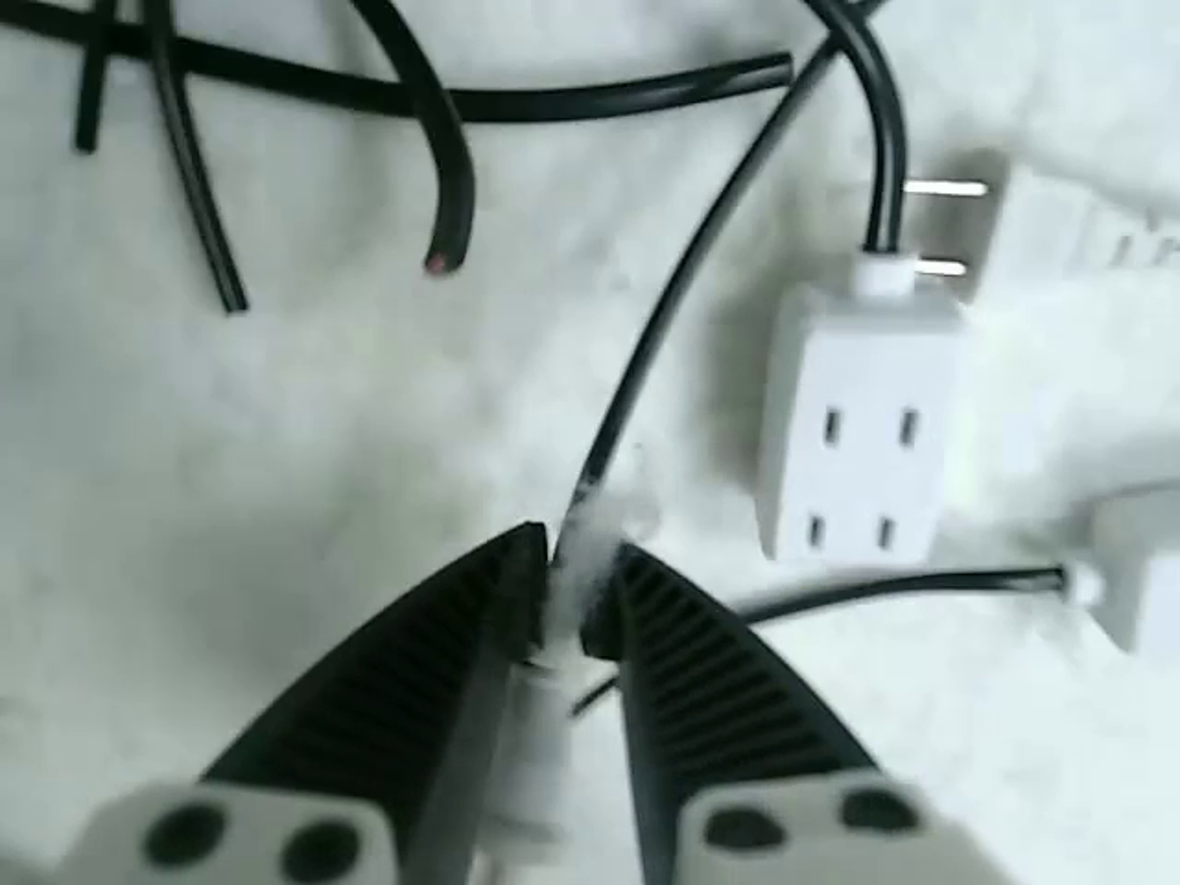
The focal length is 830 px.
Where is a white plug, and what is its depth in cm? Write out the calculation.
Pixel: (861, 373)
Edge pixels: (766, 397), (949, 422)
Span in pixels = sqrt((949 - 766)**2 + (422 - 397)**2) = 185 px
Actual span ~ 2.9 cm
Distance = focal length * actual span / span in pixels = 830 * 2.9 / 185 = 13.0 cm
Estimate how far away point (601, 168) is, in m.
0.135
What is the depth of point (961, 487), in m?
0.161
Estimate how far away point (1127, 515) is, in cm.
15.4
